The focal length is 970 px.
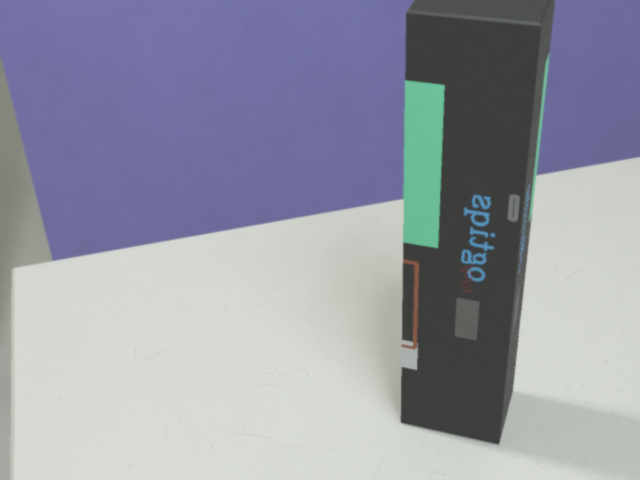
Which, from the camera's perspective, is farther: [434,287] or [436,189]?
[434,287]

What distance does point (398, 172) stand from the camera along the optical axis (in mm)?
912

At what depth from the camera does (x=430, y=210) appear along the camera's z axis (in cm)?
35.2

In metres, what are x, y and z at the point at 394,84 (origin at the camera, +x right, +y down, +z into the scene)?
(0.066, -0.137, 0.857)

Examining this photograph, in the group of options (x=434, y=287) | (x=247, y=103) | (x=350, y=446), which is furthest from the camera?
(x=247, y=103)

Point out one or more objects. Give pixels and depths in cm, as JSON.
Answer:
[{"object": "box", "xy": [468, 205], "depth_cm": 34.6}]

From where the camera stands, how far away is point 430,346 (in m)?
0.39

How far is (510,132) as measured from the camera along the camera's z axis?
0.32m

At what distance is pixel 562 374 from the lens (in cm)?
44.3

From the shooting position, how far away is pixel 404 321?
0.39 metres

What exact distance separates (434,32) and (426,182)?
0.06 m

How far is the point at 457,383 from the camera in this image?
39.7cm

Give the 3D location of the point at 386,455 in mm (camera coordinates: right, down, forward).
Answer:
(28, 91, 409)

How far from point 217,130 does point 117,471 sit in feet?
1.55

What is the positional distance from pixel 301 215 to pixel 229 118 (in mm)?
127

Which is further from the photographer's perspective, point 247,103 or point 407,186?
point 247,103

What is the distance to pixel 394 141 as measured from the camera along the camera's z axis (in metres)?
0.89
